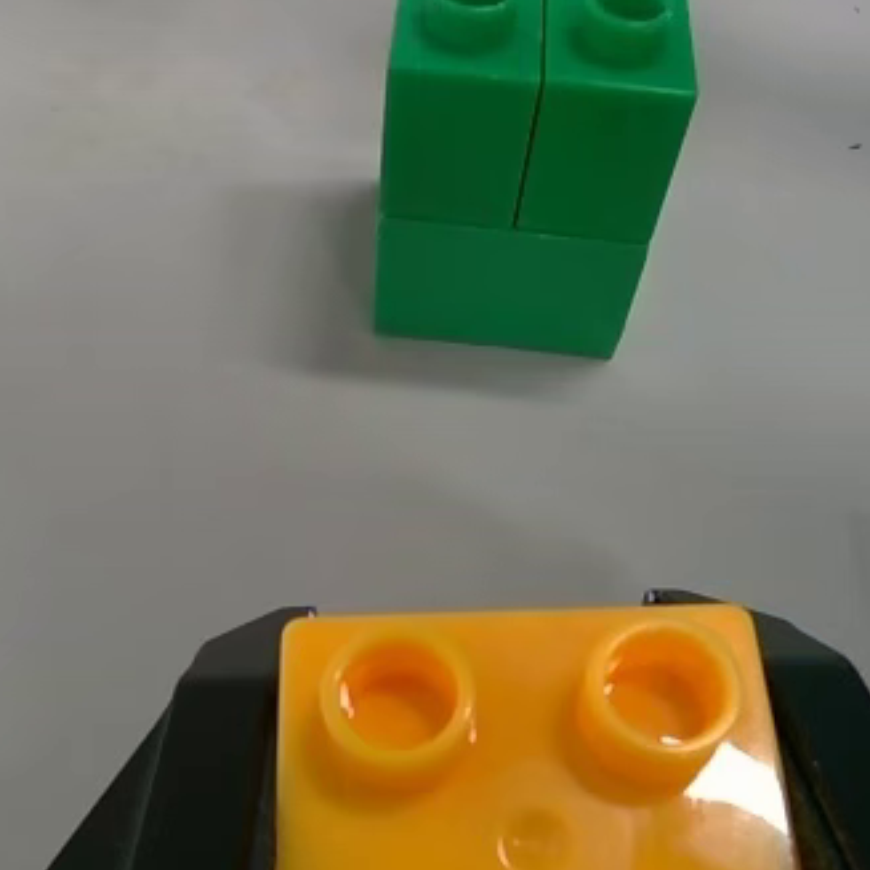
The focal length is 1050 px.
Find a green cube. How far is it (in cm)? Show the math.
Location: (472, 6)
Opposite edges: (390, 71), (538, 86)
Span in the image = sqrt((538 - 390)^2 + (86 - 71)^2) = 149 px
Physical span ≈ 1.5 cm
Distance from the camera = focal length * physical span / span in the image = 1050 * 1.5 / 149 = 10.6 cm
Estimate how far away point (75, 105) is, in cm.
15.6
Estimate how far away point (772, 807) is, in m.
0.07
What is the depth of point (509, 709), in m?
0.07
